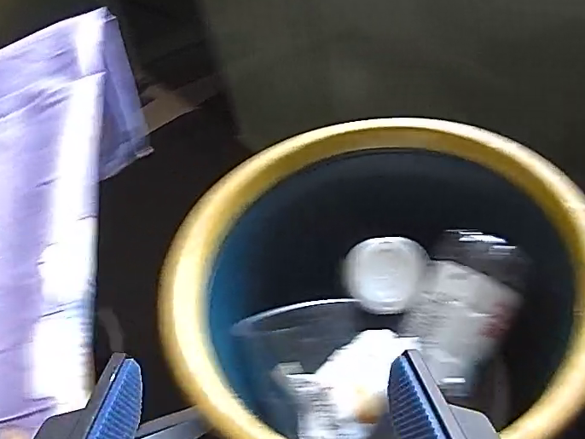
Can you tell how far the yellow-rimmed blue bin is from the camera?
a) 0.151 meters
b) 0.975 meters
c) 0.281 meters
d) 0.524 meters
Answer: c
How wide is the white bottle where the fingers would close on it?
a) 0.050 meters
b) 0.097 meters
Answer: a
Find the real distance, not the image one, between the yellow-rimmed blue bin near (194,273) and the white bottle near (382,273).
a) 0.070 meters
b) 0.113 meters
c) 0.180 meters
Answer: b
